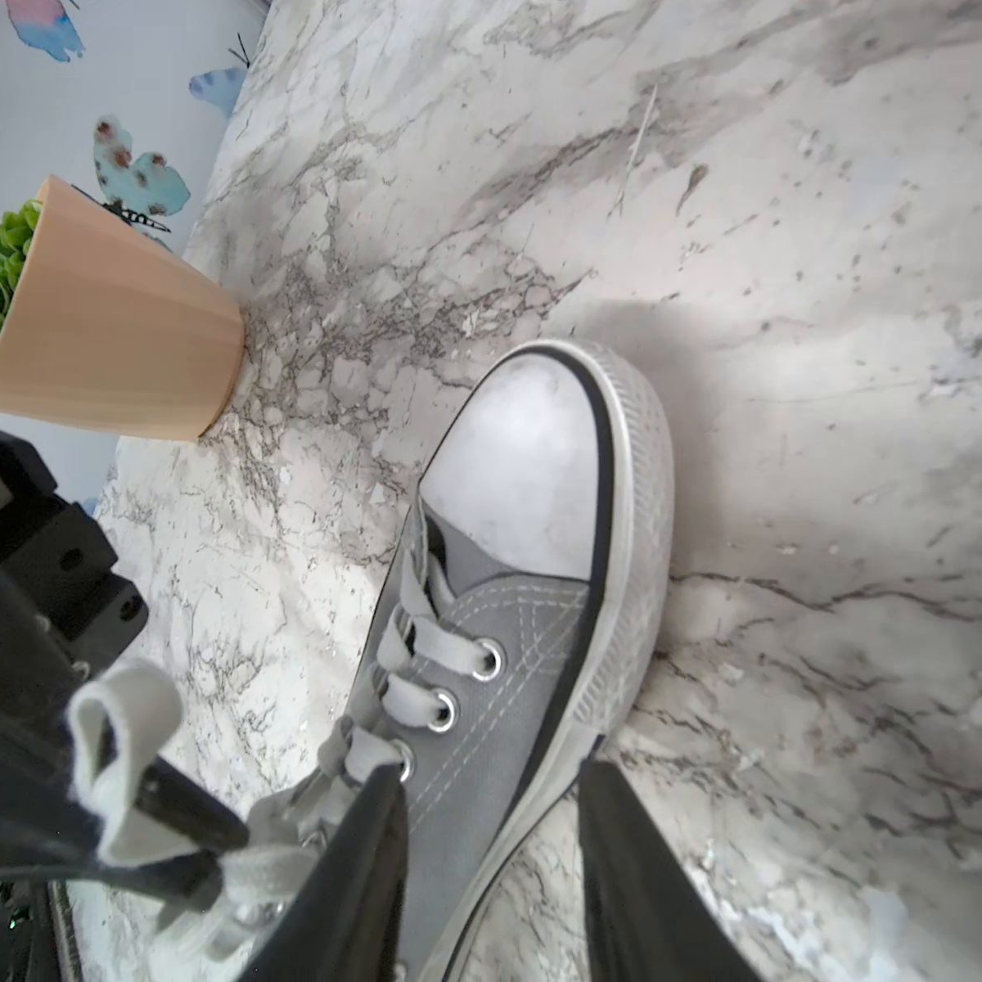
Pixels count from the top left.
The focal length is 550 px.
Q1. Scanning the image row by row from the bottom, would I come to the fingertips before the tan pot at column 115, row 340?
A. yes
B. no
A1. A. yes

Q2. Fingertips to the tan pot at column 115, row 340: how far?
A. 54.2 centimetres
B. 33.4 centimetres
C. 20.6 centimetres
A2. B. 33.4 centimetres

